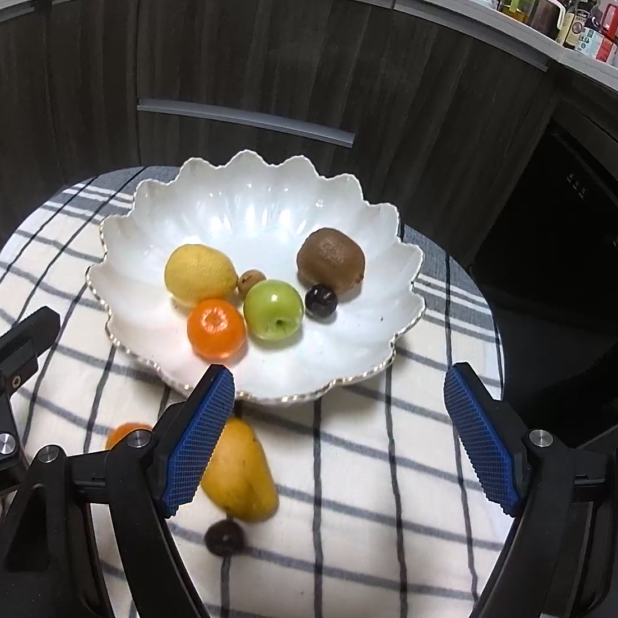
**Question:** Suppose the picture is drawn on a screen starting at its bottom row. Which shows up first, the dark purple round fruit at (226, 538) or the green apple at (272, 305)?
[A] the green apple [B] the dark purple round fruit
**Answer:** B

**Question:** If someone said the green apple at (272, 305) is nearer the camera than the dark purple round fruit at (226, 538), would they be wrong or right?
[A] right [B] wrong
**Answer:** B

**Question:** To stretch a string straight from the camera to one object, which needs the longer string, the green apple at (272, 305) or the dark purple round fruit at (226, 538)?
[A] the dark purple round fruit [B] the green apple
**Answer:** B

